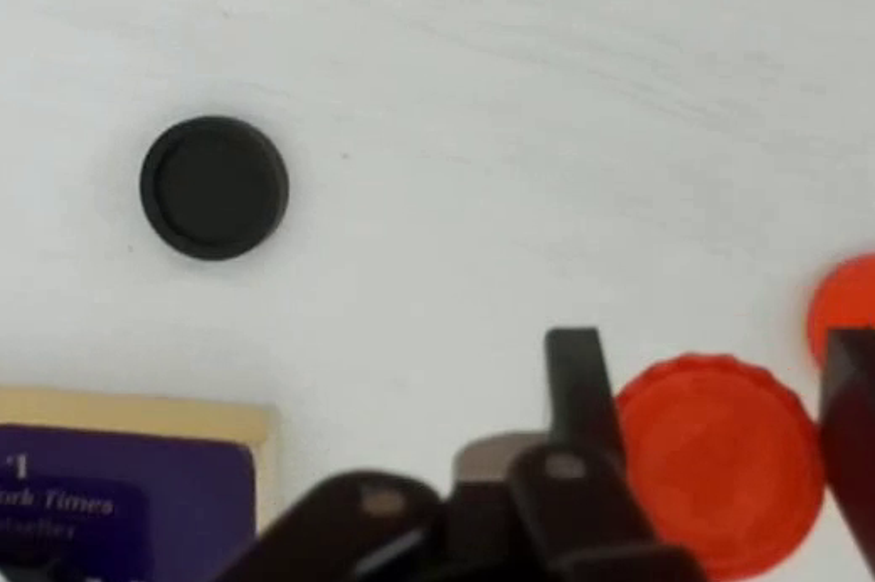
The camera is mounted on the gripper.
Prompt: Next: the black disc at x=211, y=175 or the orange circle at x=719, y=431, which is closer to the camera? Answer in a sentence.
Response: When the black disc at x=211, y=175 and the orange circle at x=719, y=431 are compared by distance to the camera, the closer is the orange circle.

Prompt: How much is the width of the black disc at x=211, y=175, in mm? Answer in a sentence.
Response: To grasp the black disc at x=211, y=175, the gripper must open about 31 mm.

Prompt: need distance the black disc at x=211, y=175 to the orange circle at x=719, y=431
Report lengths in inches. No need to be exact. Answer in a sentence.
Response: Taking depth into account, the black disc at x=211, y=175 and the orange circle at x=719, y=431 are 5 in apart.

